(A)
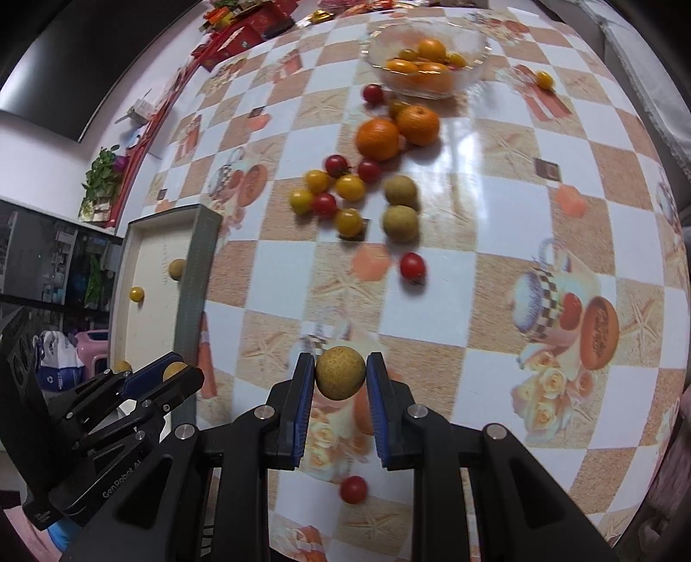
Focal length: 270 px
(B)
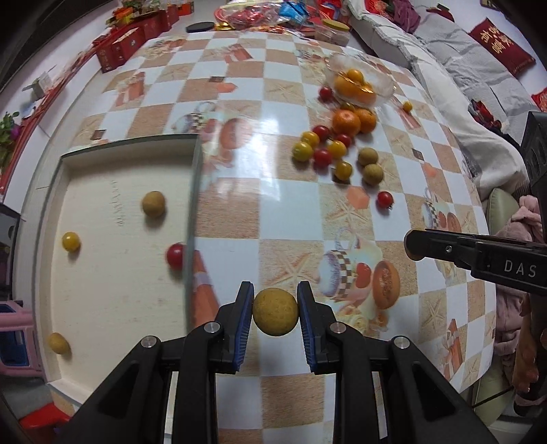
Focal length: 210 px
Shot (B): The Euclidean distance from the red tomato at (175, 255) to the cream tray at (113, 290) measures 8.5 cm.
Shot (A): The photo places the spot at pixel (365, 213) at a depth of 20.5 cm.
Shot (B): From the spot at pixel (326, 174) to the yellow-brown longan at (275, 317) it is 17.9 cm.
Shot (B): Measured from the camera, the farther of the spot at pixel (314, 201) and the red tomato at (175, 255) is the spot at pixel (314, 201).
